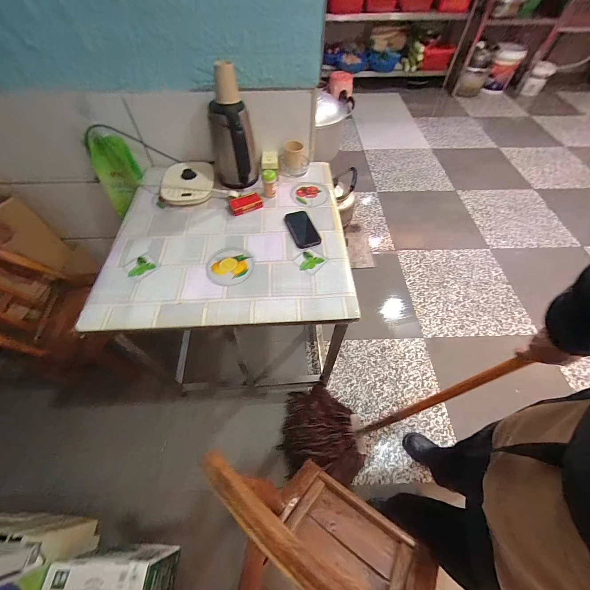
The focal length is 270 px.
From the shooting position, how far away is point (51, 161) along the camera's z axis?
1013 millimetres

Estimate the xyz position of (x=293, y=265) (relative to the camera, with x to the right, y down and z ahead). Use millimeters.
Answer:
(-3, -84, 767)

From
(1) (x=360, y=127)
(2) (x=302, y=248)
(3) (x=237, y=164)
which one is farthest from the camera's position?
(1) (x=360, y=127)

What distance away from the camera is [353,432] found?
105.8 centimetres

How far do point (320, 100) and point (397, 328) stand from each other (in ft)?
3.941

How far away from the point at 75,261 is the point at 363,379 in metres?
1.412

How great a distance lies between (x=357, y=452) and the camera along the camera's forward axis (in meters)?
1.034

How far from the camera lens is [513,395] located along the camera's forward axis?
112.7cm

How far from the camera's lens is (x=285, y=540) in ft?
1.141

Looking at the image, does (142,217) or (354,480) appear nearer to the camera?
(142,217)

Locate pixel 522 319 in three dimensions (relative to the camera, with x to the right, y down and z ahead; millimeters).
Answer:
(1147, 122, 1375)

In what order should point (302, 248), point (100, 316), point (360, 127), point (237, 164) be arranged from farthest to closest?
point (360, 127) → point (237, 164) → point (302, 248) → point (100, 316)

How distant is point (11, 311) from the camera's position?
3.259 feet

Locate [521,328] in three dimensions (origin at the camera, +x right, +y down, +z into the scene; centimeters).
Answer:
(111.7, 16.8, 134.6)

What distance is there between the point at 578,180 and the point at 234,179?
254.1 centimetres

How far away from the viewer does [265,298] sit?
703 mm

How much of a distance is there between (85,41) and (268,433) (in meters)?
1.399

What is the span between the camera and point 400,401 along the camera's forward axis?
1178 millimetres

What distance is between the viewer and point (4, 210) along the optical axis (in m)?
1.020

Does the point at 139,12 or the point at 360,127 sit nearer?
the point at 139,12

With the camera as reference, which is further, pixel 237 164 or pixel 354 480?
pixel 354 480

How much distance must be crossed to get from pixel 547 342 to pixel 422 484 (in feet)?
2.568

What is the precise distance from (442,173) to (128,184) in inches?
84.40
